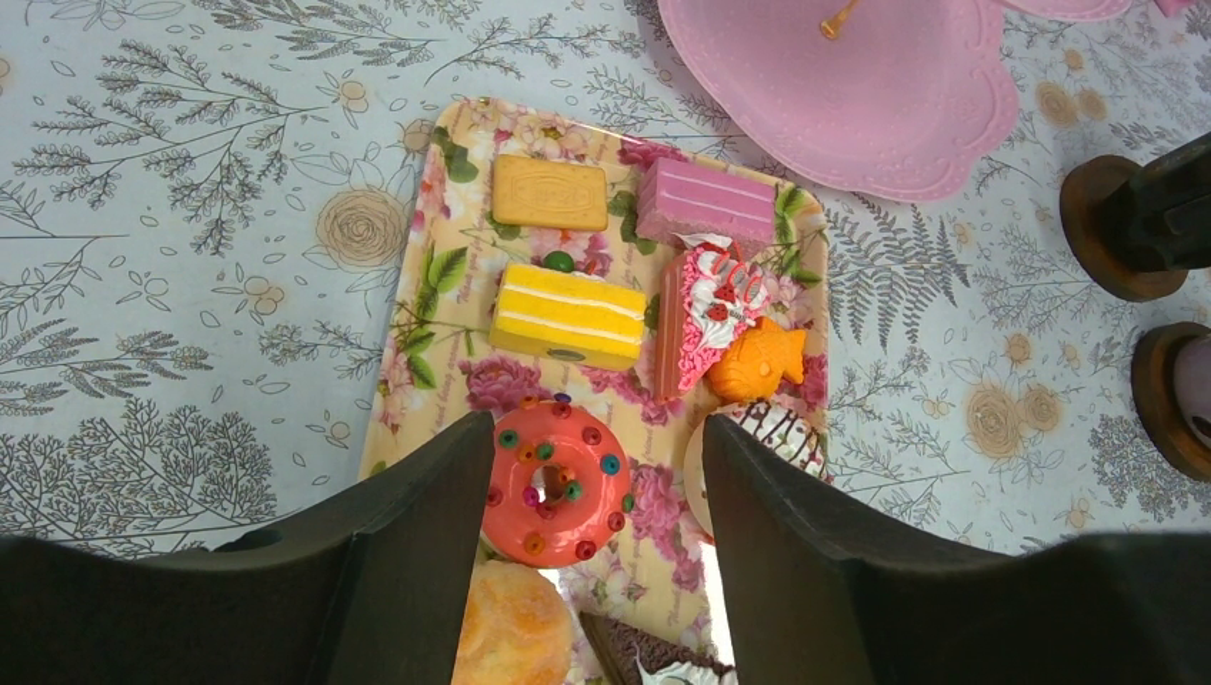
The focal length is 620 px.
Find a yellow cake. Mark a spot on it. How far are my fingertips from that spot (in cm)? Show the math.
Where the fingertips would meet: at (599, 426), depth ~ 14.9 cm
Yellow cake: at (569, 317), depth ~ 26.3 cm
Ahead = object depth - fingertip depth = 26.3 - 14.9 = 11.4 cm
Right of the fingertips ~ -1.5 cm
Down from the fingertips ~ -3.2 cm
Distance = sqrt(ahead**2 + right**2 + down**2) = sqrt(11.4**2 + (-1.5)**2 + (-3.2)**2) = 11.9 cm
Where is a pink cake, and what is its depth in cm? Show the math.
Pixel: (700, 200)
Edge pixels: (640, 195), (773, 222)
Apparent size = sqrt((773 - 640)**2 + (222 - 195)**2) = 136 px
Actual size ~ 6.8 cm
Depth = focal length * actual size / apparent size = 620 * 6.8 / 136 = 31.0 cm
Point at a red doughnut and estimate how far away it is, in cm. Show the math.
Pixel: (553, 531)
Edge pixels: (548, 567), (569, 405)
Apparent size = sqrt((569 - 548)**2 + (567 - 405)**2) = 163 px
Actual size ~ 6.3 cm
Depth = focal length * actual size / apparent size = 620 * 6.3 / 163 = 24.0 cm
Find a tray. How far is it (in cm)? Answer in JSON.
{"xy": [447, 377], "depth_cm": 27.1}
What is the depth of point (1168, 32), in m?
0.523
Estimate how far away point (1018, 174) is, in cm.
42.3
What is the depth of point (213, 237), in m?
0.259
